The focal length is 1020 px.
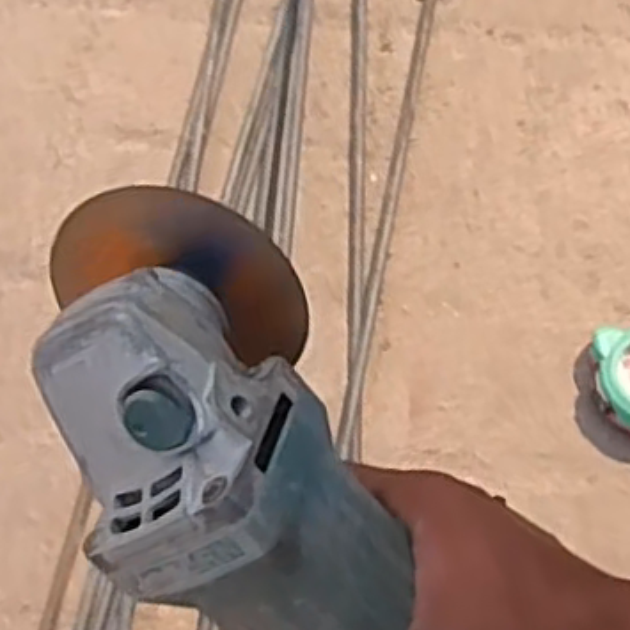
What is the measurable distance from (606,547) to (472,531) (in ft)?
0.99

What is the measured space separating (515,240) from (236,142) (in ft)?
0.67

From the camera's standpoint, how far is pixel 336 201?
692 mm

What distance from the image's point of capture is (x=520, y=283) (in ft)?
2.18

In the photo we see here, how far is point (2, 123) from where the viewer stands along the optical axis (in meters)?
0.72

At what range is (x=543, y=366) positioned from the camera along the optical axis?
25.40 inches

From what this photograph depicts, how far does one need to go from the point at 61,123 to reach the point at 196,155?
3.84 inches

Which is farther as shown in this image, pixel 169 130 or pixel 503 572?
pixel 169 130

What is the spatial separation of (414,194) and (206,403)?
42.1 cm

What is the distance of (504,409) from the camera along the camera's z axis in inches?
25.01

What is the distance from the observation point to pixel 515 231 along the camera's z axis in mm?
678

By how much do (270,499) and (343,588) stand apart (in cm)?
4.2

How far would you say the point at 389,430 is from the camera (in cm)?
63.7

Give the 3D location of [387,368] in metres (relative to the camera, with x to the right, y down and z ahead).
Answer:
(0.048, 0.034, 0.652)

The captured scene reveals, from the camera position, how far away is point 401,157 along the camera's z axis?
27.62 inches

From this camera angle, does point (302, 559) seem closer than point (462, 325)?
Yes

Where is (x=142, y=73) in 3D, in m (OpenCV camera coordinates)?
(-0.119, -0.171, 0.733)

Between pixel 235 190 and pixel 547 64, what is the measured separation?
0.800 ft

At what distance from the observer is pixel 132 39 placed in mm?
743

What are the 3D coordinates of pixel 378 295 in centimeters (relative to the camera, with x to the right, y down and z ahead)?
(4.3, -1.3, 66.8)
